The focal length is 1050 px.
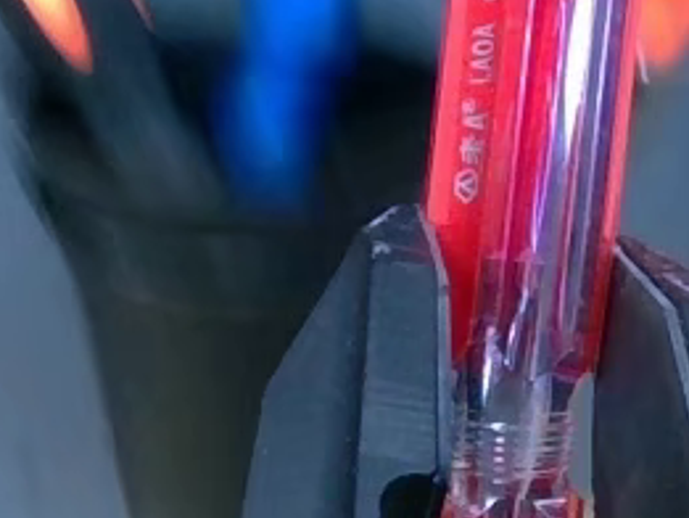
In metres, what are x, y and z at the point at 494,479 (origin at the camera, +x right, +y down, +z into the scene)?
(0.017, 0.025, 0.118)

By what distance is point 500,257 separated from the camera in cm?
11.8

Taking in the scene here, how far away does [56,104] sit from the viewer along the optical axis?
20.2 centimetres

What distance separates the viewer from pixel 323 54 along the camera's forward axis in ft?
0.733

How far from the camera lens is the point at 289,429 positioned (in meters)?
0.088

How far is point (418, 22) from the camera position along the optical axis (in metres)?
0.278

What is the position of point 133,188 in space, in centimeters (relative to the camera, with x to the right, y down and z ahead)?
(-3.9, -1.3, 20.0)

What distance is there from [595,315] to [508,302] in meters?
0.010

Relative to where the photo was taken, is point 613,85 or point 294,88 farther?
point 294,88

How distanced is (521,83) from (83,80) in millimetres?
102

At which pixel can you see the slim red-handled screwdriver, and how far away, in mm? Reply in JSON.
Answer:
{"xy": [531, 99], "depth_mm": 117}

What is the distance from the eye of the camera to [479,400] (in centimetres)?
11.8

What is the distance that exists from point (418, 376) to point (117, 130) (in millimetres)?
120

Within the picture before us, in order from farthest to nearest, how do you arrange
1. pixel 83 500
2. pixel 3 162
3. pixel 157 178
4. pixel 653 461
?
1. pixel 83 500
2. pixel 3 162
3. pixel 157 178
4. pixel 653 461

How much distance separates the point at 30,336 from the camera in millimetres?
293

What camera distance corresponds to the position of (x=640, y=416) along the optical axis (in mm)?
101

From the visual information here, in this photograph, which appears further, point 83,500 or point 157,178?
point 83,500
